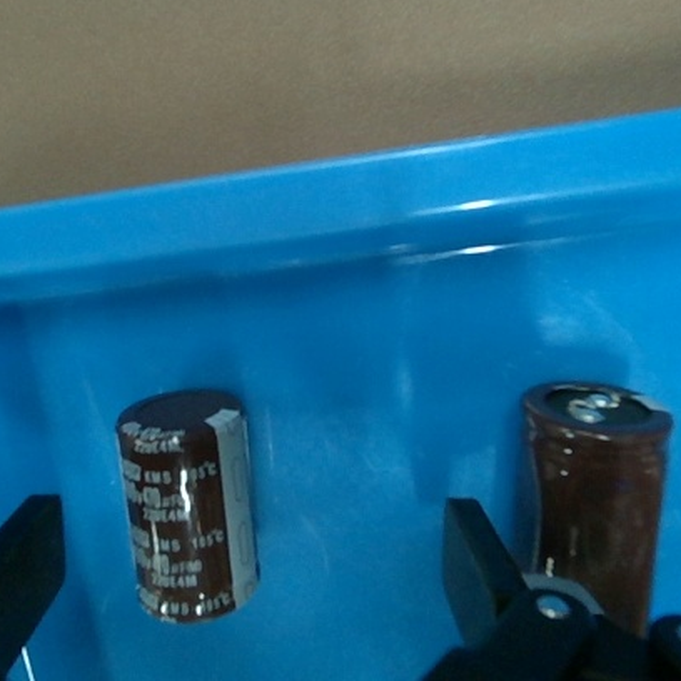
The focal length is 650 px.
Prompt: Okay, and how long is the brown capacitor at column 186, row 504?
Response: close to 0.053 m

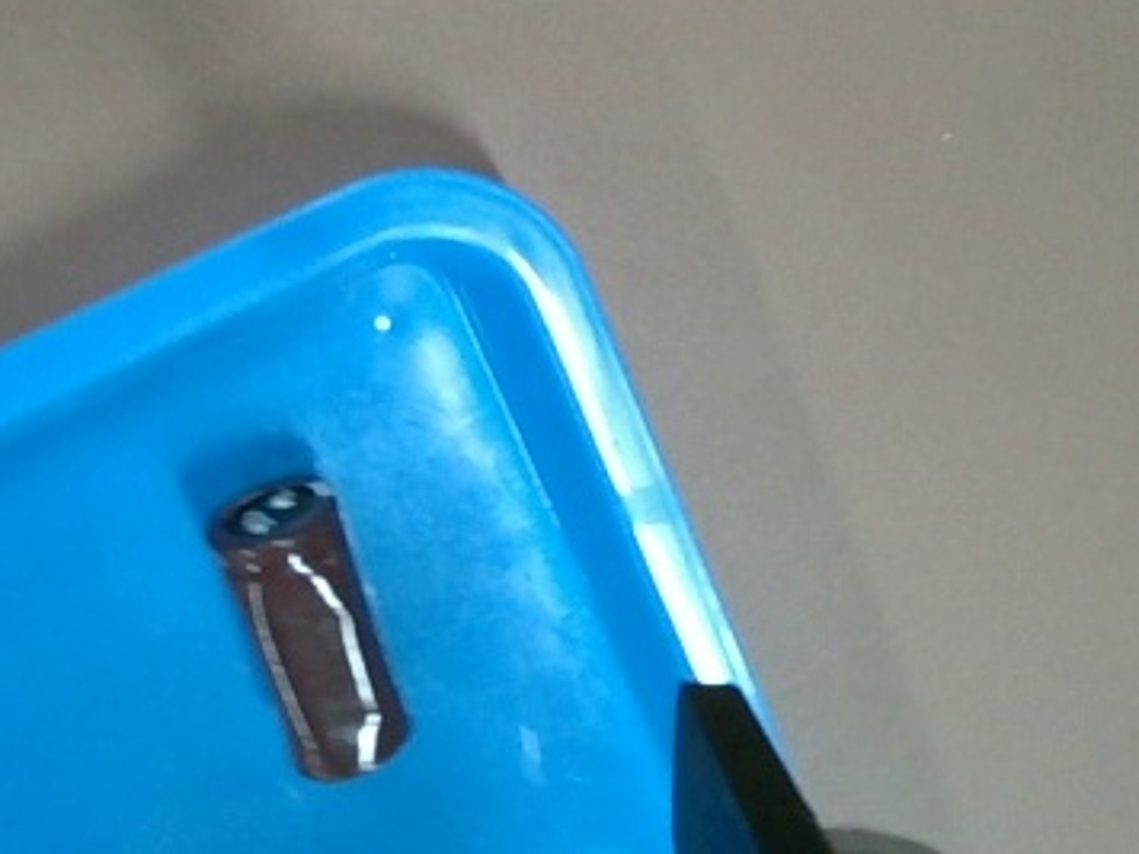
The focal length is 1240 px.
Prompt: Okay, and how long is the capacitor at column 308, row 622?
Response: close to 0.065 m

